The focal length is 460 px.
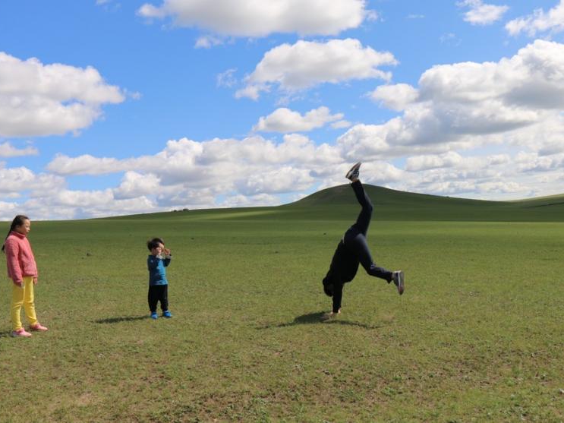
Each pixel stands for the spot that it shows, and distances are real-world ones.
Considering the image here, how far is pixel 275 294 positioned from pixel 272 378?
19.6 ft

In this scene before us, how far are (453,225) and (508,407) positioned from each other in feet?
137

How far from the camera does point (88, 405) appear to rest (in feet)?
19.7

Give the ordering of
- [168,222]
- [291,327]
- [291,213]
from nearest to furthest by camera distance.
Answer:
[291,327] < [168,222] < [291,213]

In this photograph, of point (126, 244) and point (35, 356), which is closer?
point (35, 356)

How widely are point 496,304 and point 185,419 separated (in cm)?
820

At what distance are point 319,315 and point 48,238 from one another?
27.0 meters

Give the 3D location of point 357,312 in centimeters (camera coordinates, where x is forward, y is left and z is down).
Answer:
(1047, -171, 230)

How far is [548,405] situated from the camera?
18.8 ft

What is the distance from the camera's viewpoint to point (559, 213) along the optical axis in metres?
75.2

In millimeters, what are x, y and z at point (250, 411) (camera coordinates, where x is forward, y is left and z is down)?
(5780, 392, 2514)

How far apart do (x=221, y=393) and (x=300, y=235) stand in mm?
26118

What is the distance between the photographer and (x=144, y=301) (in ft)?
39.8

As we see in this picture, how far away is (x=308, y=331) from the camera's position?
8.91 meters

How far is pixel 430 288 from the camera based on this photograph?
42.7 feet

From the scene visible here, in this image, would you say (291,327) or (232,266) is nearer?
(291,327)

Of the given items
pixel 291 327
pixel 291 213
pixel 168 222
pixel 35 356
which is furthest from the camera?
pixel 291 213

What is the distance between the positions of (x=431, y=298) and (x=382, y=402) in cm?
626

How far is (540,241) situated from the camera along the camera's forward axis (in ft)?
86.6

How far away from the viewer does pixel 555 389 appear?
20.3ft

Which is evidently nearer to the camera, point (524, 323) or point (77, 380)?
point (77, 380)

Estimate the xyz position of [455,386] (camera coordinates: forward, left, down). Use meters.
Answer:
(6.39, -2.41, 2.43)

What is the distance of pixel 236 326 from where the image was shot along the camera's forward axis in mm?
9421
